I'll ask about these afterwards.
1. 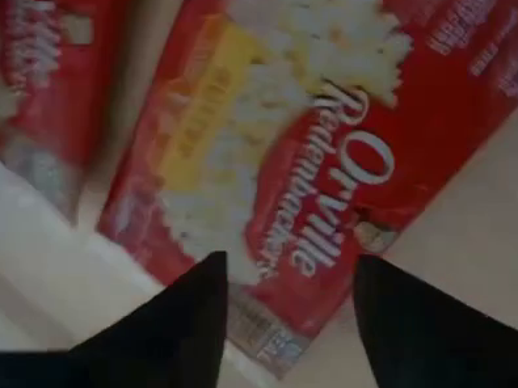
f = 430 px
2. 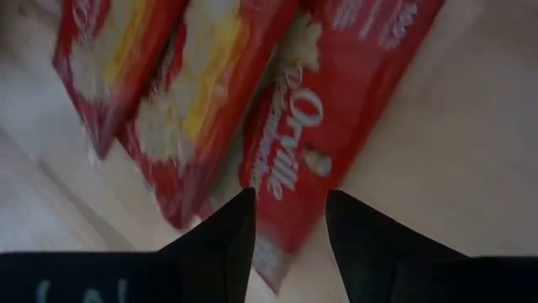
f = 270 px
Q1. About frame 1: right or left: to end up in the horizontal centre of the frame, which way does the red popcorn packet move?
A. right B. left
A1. A.

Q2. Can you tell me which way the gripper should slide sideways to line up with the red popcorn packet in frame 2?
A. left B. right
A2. B.

